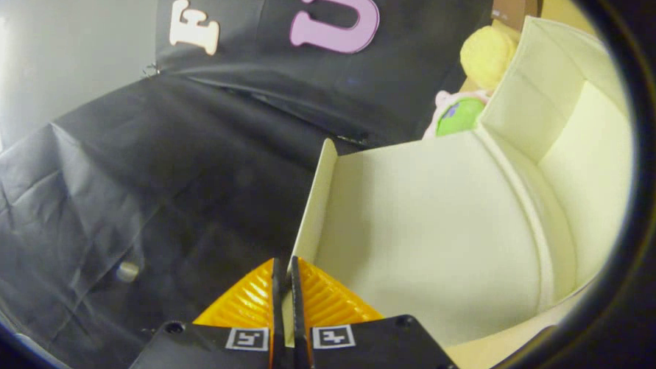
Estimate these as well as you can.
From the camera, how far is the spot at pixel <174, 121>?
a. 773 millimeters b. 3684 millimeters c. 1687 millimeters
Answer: a
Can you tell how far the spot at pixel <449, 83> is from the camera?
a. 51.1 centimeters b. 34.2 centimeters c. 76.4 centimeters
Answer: c
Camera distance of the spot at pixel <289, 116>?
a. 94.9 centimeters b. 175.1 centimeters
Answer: a
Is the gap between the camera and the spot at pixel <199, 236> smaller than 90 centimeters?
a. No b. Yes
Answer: b
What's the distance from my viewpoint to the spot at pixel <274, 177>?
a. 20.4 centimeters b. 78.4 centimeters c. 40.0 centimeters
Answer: b
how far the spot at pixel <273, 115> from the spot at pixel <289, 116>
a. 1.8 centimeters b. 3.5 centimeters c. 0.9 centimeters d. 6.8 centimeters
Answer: d
